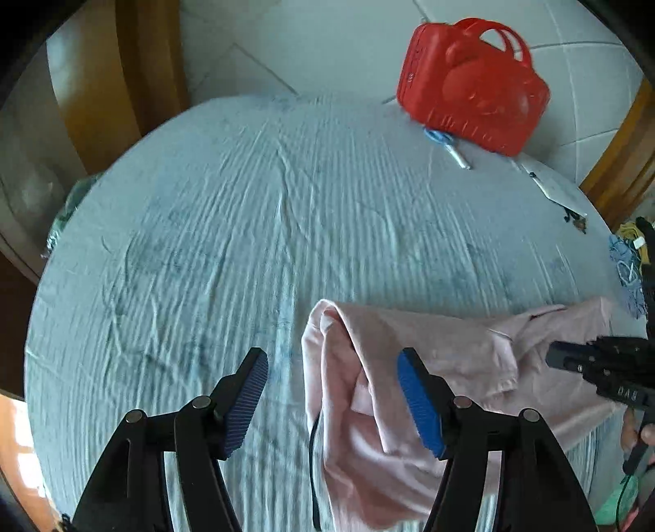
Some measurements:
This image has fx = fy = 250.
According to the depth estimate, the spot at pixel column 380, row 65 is 42.9 centimetres from the camera.
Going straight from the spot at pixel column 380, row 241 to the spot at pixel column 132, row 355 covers 27.7 centimetres.
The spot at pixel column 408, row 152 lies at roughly 36.1 centimetres from the camera.
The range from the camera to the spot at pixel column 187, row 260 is 22.6 centimetres.
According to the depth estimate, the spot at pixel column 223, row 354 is 18.9 centimetres from the camera.
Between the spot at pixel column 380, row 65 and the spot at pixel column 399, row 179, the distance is 38.1 centimetres.
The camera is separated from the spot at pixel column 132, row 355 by 17.3 centimetres.
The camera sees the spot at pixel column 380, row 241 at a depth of 26.2 centimetres.
